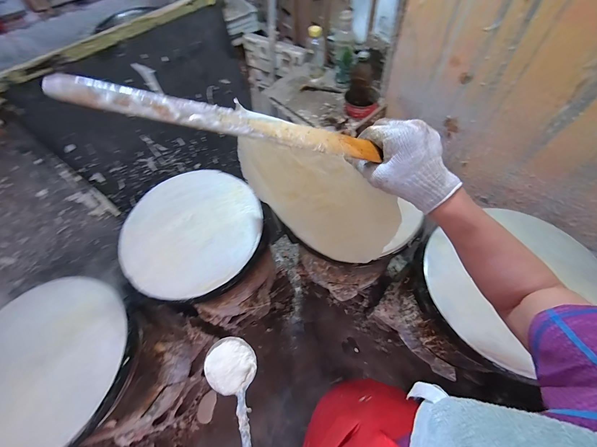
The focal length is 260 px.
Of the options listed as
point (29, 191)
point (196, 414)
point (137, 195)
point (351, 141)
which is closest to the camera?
point (351, 141)

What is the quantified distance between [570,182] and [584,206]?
0.260 feet

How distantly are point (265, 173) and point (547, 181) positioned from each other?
77.7 cm

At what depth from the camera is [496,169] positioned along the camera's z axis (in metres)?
0.802

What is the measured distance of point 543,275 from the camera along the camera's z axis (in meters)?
0.329

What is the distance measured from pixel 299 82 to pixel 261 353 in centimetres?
136.5

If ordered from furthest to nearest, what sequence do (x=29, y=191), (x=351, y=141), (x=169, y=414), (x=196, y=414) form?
(x=196, y=414) → (x=169, y=414) → (x=29, y=191) → (x=351, y=141)

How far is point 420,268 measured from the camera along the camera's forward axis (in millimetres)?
632

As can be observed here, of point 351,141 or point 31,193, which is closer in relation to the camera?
point 351,141

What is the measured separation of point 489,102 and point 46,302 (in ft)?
4.132

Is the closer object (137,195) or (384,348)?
(137,195)

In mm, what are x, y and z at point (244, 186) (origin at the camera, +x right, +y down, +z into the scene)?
(-161, -110, 758)

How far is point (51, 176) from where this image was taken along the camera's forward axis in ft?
2.140

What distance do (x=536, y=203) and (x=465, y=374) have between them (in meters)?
0.617

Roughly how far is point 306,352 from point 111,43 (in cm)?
146.4

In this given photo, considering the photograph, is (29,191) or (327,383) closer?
(29,191)

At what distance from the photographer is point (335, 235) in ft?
1.824

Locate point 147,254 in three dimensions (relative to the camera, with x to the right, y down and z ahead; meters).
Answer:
(-0.402, 0.082, 0.681)

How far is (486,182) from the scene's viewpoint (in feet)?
2.813

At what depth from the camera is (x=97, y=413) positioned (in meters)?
0.531

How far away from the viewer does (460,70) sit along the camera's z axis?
723 millimetres

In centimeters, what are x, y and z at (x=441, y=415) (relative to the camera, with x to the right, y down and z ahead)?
(13.4, 18.0, 24.0)

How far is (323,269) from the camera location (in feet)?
2.707
